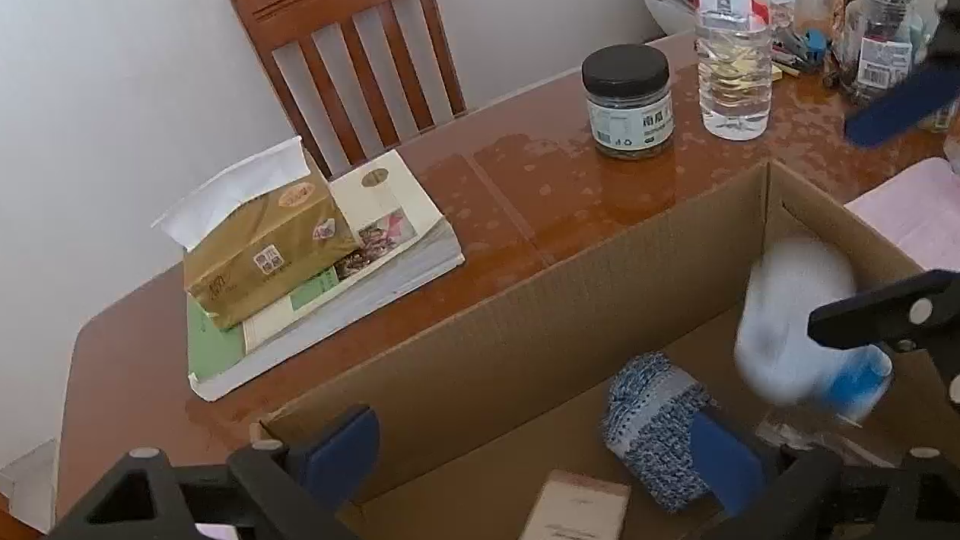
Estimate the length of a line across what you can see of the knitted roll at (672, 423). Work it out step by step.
True size ~ 5.4 cm
Edges: (625, 466), (707, 393)
Size in pixels = sqrt((707 - 625)**2 + (466 - 393)**2) = 110 px
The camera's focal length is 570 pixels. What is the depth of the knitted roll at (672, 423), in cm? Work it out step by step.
Distance from the camera = focal length * true size / size in pixels = 570 * 5.4 / 110 = 28.0 cm
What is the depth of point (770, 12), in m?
0.381
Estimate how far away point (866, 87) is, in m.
0.448
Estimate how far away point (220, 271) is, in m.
0.360
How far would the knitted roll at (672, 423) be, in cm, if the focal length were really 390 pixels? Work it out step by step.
Distance from the camera = focal length * true size / size in pixels = 390 * 5.4 / 110 = 19.1 cm
